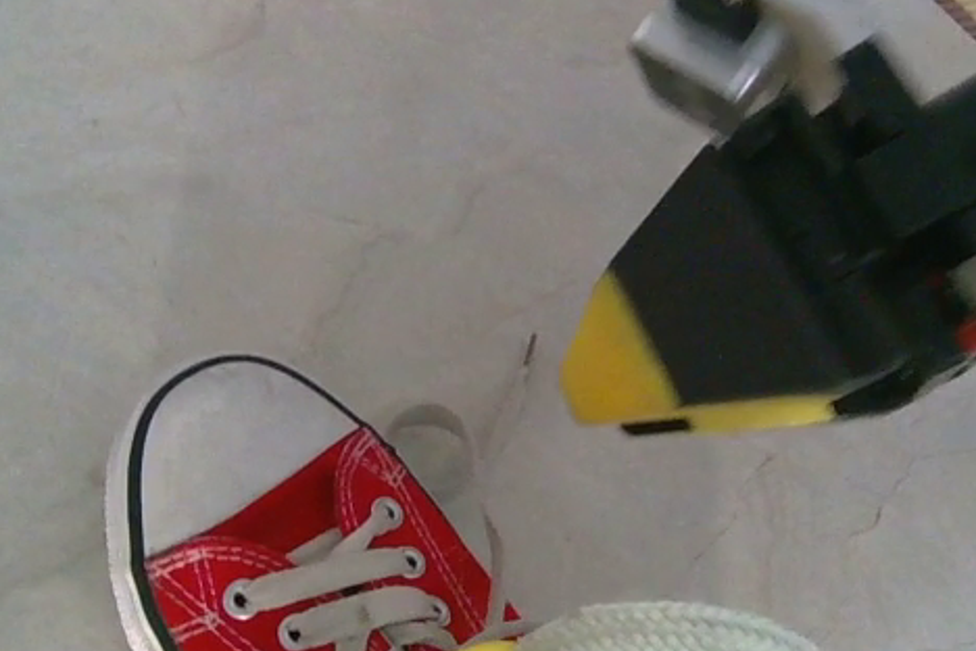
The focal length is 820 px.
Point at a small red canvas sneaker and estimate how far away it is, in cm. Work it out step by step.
Position in the image: (286, 570)
Edge pixels: (117, 603), (409, 473)
Apparent size = sqrt((409 - 117)^2 + (603 - 473)^2) = 320 px
Actual size ≈ 8.4 cm
Depth = focal length * actual size / apparent size = 820 * 8.4 / 320 = 21.5 cm
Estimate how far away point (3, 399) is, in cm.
25.3
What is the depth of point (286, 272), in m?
0.315
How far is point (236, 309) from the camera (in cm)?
29.8
